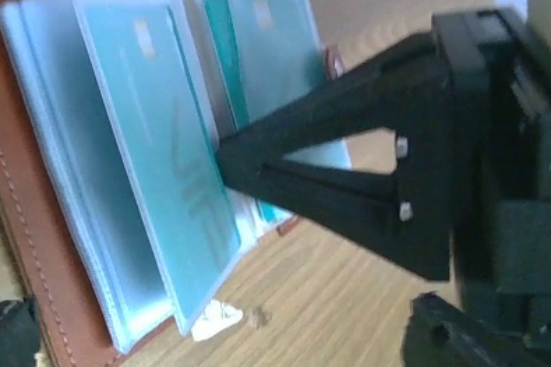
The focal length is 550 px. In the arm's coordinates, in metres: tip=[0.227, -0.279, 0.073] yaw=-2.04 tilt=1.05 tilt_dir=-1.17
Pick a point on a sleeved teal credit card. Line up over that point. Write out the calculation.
Sleeved teal credit card: pixel (136, 28)
Going straight down, the gripper lands at: (30, 322)
Error right in the image ≈ 0.016 m
Error up in the image ≈ 0.080 m
Image right, in the arm's axes = (cos(yaw), sin(yaw)) = (cos(-2.04), sin(-2.04)) = (-0.452, -0.892)
Image up, in the arm's axes = (-sin(yaw), cos(yaw)) = (0.892, -0.452)
Move = error right × image right + error up × image up = 0.016 × (-0.452, -0.892) + 0.080 × (0.892, -0.452) = (0.064, -0.050) m
New position = tip + move = (0.227, -0.279) + (0.064, -0.050) = (0.291, -0.329) m
Length of the move = √(0.064² + (-0.050)²) = 0.081 m
Lined up already (within 0.02 m)? 0.081 ≥ 0.02, so no
